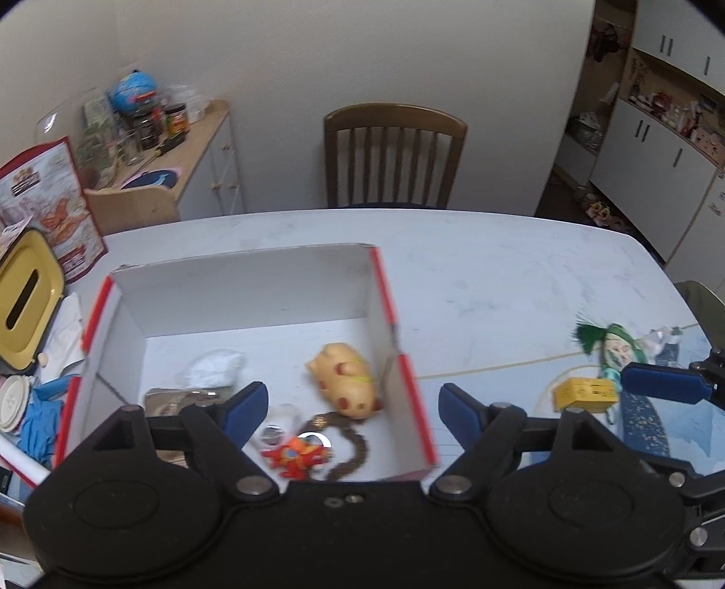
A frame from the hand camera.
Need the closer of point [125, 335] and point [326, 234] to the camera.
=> point [125, 335]
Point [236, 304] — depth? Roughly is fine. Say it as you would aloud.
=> thirty-five centimetres
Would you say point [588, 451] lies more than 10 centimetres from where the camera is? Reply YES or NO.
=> NO
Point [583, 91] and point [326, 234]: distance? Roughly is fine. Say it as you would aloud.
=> three hundred three centimetres
